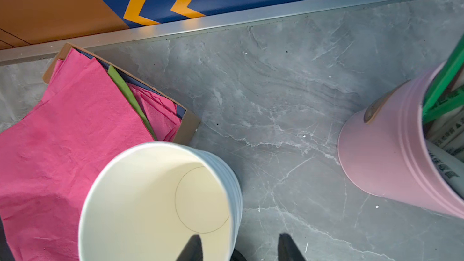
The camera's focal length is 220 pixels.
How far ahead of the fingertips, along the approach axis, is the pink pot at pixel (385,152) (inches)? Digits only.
2.9
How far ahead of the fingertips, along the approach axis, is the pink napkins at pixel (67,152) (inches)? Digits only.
7.0
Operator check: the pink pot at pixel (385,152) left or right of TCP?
right
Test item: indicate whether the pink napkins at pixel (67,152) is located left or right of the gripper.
left
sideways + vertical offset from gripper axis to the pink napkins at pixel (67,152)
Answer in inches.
left 8.8, down 2.9
